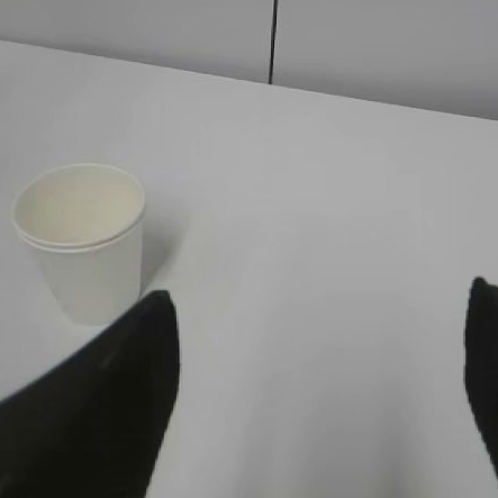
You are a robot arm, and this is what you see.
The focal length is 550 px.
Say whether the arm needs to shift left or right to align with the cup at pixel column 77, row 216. left
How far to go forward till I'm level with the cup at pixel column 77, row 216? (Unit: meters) 0.225 meters
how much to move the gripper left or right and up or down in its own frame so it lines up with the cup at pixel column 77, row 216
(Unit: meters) left: 0.153 meters / down: 0.078 meters
